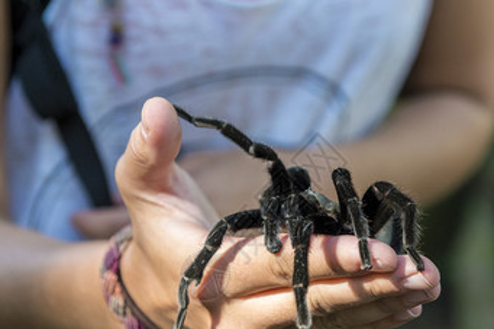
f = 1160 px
How far away from the viewer does the black tarantula seen at (304, 222) sit? Measure in cm. No need to be exact.
Answer:
Maybe 52 cm.
how far the beaded bracelet seen at (129, 305) from the black tarantula seen at (304, 222)
Measure in cm. No need to be exact.
Answer:
It comes to 11 cm.
